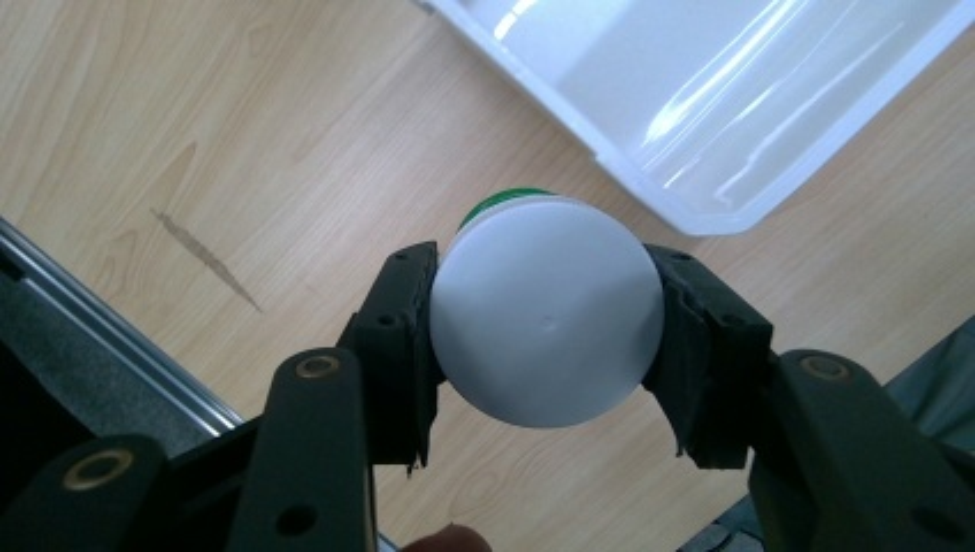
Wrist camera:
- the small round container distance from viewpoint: 0.089 m.
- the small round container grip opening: 0.042 m.
